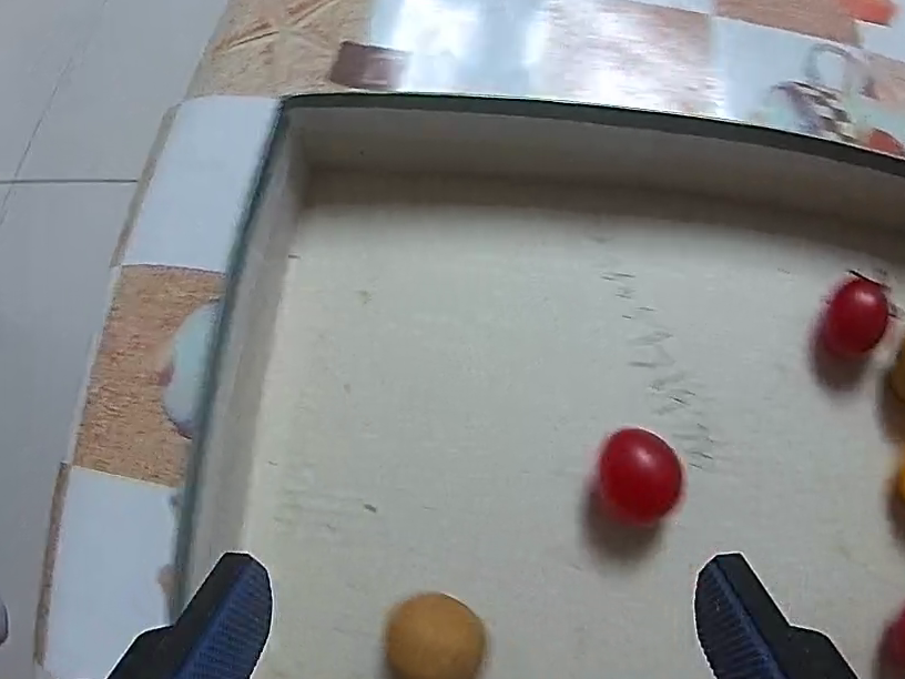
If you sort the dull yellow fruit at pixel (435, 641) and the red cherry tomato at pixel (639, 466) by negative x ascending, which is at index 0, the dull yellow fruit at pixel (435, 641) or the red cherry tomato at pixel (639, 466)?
the red cherry tomato

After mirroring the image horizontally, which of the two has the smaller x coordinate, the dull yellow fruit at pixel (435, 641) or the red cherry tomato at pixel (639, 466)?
the red cherry tomato

